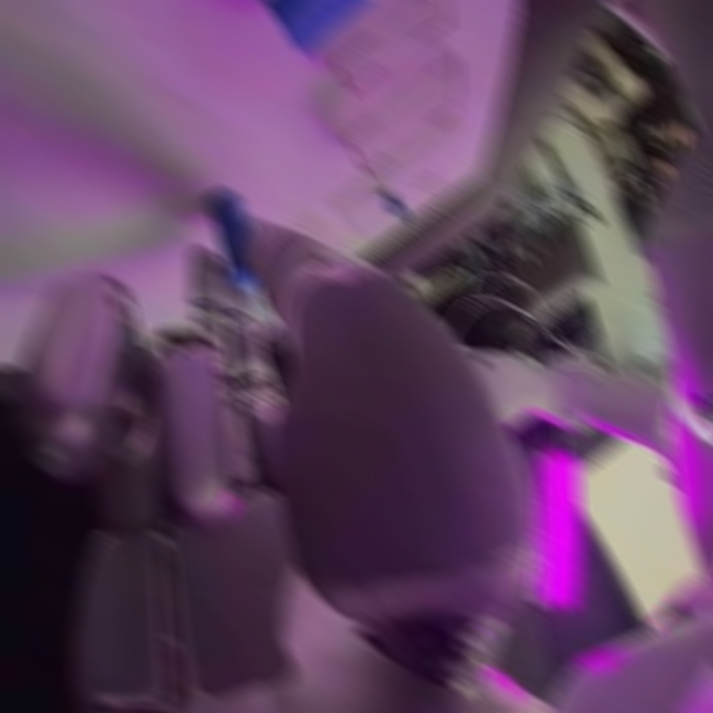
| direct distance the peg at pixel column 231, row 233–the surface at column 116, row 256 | 3 inches |
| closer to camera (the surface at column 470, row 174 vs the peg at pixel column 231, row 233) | the peg at pixel column 231, row 233 |
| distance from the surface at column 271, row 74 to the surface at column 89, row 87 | 3 inches |
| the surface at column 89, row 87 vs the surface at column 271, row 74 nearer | the surface at column 89, row 87 |
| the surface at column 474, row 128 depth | 8 inches |
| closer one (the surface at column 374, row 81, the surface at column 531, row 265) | the surface at column 374, row 81 |
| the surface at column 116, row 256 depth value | 4 inches |
